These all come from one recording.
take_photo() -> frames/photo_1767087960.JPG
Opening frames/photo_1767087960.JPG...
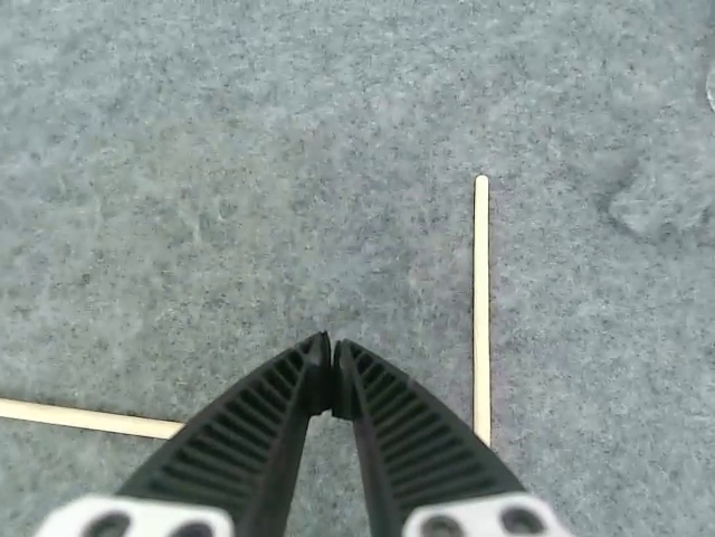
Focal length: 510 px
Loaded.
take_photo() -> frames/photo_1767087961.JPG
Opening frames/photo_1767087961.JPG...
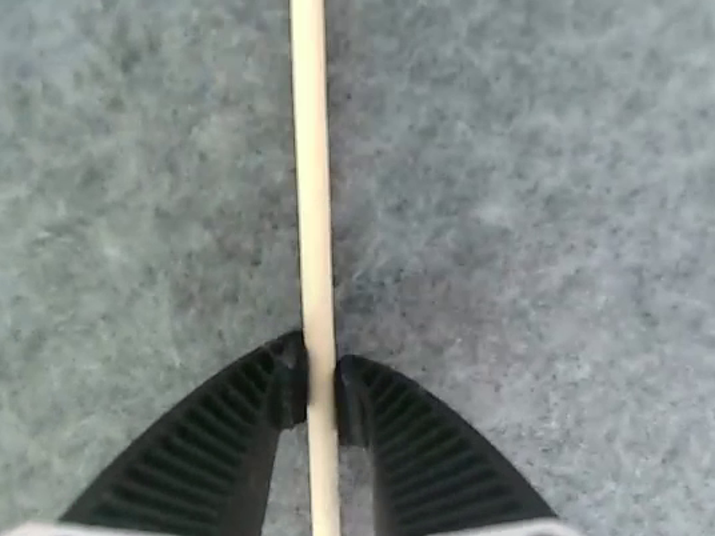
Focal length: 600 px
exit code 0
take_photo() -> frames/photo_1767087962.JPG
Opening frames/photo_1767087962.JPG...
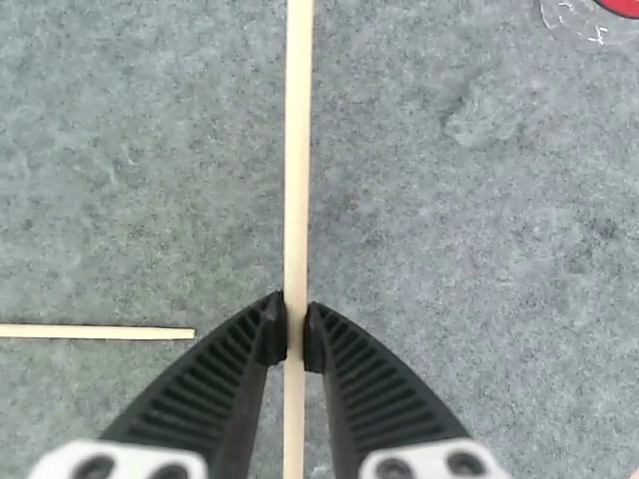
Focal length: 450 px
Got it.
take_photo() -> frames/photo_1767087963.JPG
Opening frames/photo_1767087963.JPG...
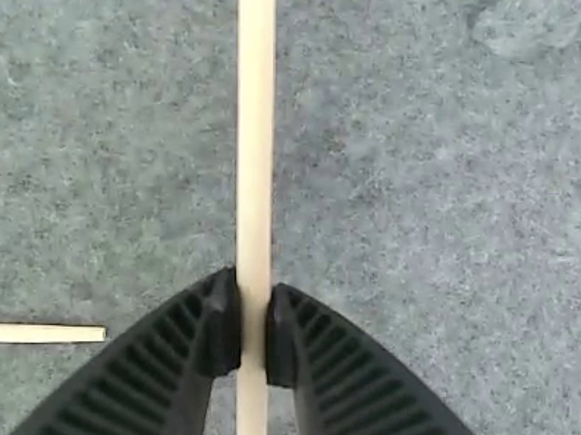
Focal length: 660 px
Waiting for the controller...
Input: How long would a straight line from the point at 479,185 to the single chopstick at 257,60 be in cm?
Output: 13.4 centimeters
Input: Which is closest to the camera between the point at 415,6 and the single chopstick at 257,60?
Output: the single chopstick at 257,60
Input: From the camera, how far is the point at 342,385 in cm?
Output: 10.3 centimeters
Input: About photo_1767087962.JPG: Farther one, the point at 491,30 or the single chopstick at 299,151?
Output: the point at 491,30
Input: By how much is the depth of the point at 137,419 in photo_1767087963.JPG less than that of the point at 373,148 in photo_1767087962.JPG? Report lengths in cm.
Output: 14.3 centimeters
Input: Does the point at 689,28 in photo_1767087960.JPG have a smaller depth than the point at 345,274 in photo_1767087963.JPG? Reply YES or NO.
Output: NO
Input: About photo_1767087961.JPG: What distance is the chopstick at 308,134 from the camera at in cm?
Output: 12.7 centimeters
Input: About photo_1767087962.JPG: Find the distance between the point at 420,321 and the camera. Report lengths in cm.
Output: 22.4 centimeters
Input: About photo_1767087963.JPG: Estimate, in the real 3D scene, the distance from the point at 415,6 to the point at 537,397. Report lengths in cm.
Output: 14.2 centimeters
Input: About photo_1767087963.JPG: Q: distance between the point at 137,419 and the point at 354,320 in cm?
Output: 13.6 centimeters
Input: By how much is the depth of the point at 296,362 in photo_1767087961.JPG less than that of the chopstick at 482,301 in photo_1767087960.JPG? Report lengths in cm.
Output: 7.5 centimeters
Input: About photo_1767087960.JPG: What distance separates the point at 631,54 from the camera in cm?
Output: 24.9 centimeters
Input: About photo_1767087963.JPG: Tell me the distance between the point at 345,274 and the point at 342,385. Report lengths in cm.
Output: 12.2 centimeters
